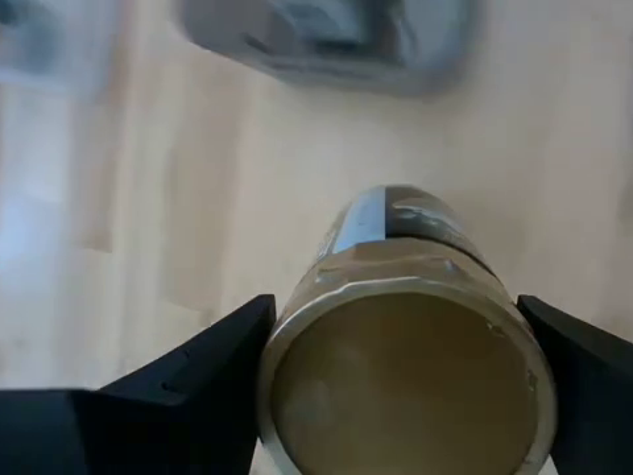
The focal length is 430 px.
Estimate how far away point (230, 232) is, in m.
0.294
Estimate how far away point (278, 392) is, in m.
0.086
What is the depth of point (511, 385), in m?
0.083
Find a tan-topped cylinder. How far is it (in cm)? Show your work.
Position in the image: (406, 387)
Edge pixels: (273, 330), (529, 330)
Size in pixels = 529 − 273 = 256 px
Physical size ≈ 4.8 cm
Depth = focal length × physical size / size in pixels = 430 × 4.8 / 256 = 8.1 cm
